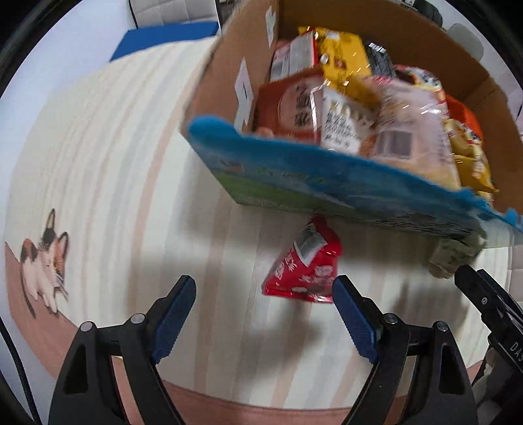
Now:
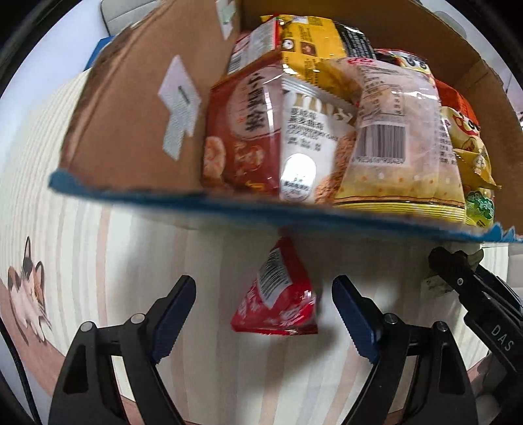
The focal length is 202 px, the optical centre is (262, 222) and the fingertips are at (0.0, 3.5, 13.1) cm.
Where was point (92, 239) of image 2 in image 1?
[132, 208]
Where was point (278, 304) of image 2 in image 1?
[313, 265]
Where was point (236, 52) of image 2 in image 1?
[277, 59]
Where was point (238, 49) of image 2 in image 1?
[278, 56]
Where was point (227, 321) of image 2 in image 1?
[259, 285]
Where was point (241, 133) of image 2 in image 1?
[290, 127]
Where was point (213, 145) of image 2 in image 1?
[265, 134]
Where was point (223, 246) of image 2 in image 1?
[262, 220]
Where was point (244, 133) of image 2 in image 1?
[293, 127]
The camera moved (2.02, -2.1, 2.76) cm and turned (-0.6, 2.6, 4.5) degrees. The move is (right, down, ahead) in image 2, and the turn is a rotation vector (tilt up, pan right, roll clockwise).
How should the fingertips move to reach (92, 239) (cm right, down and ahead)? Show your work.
In image 1: (132, 208)
Lens distortion: too large to triangulate
Estimated depth ≈ 14.0 cm
Right of the camera ≈ -16.2 cm
Down from the camera ≈ 1.6 cm
Offset = (right, down, depth) − fingertips = (-16.2, 1.6, 14.0) − (0.0, 3.5, 13.1) = (-16.2, -1.9, 0.9) cm
Between the fingers? no
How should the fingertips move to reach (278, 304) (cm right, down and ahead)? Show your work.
In image 1: (313, 265)
Lens distortion: too large to triangulate
Estimated depth ≈ 11.4 cm
Right of the camera ≈ 1.0 cm
Down from the camera ≈ 4.9 cm
Offset = (right, down, depth) − fingertips = (1.0, 4.9, 11.4) − (0.0, 3.5, 13.1) = (1.0, 1.4, -1.7) cm
Between the fingers? yes
